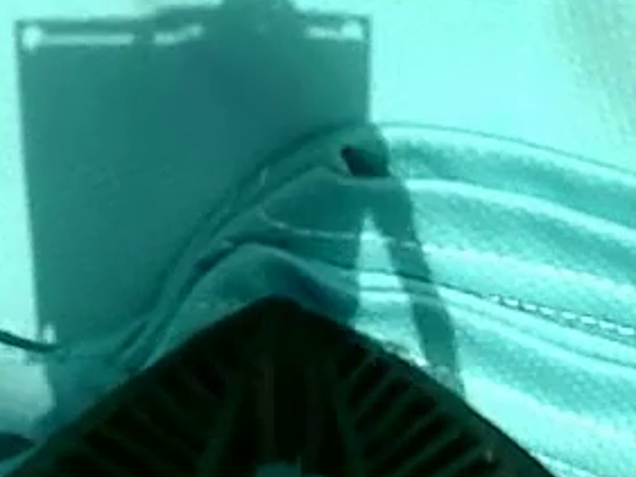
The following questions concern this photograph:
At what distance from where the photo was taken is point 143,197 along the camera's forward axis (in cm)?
12.9

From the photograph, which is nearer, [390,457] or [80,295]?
[390,457]

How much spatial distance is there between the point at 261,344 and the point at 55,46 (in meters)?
0.043

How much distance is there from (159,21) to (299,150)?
0.023 metres

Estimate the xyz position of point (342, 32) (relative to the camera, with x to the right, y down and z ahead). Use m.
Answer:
(0.003, -0.024, 0.119)

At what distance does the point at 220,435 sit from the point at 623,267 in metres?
0.056

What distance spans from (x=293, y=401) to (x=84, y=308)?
3.2 centimetres

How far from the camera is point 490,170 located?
0.126 metres

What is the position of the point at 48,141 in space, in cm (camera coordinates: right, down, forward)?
(-3.3, -1.2, 12.6)

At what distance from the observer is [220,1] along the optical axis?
118 mm

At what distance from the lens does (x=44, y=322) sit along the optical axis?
0.443 feet

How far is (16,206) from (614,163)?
0.243ft

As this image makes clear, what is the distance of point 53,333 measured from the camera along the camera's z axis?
13.6 centimetres

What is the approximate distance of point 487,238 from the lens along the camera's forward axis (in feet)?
0.425

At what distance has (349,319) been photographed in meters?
0.132

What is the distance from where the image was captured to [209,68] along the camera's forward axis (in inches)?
4.81

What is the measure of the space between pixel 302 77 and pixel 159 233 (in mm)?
28

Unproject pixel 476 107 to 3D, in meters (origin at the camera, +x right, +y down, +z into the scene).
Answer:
(0.019, -0.016, 0.123)

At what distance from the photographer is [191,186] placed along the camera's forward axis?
12.8cm
